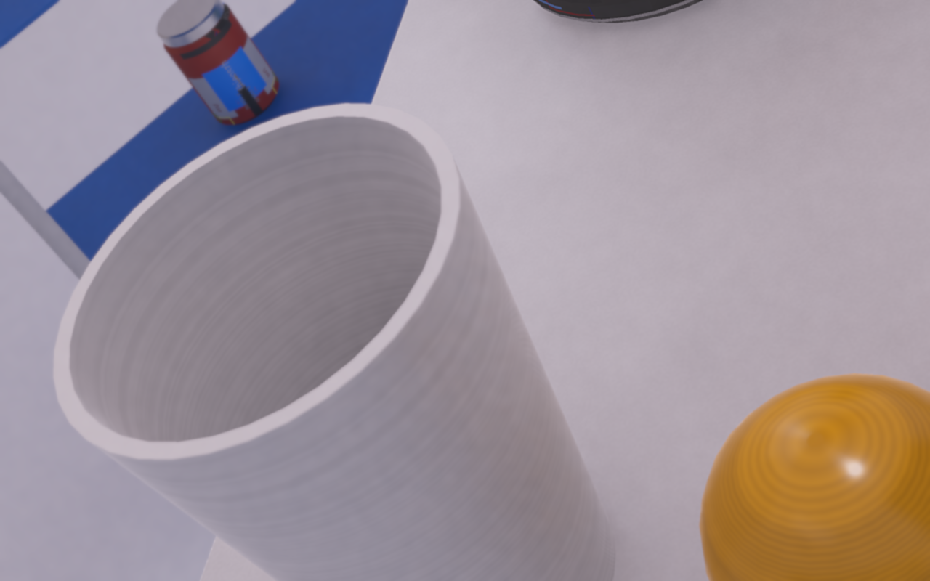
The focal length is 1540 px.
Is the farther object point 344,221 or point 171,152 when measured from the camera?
point 171,152

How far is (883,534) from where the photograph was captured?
221mm

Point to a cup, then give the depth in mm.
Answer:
(288, 311), 285 mm

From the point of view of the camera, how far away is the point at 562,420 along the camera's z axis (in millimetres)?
271

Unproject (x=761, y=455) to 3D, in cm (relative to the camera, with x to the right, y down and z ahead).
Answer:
(4.5, 2.5, 23.4)

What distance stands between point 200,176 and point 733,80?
0.154 m

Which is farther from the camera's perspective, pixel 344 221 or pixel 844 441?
pixel 344 221

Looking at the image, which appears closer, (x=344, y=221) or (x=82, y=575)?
(x=344, y=221)

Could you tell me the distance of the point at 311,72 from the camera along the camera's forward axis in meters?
1.645

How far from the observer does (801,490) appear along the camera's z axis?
0.226 m

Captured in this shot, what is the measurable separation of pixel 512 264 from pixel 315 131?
0.106 metres

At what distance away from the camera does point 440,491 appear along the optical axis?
23.8 cm

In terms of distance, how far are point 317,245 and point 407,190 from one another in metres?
0.025

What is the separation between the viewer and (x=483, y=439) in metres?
0.240

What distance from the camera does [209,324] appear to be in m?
0.277

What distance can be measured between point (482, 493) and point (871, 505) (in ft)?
0.198

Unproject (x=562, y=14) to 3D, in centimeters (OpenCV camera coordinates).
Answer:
(2.6, -7.3, 40.9)

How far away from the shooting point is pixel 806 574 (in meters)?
0.224
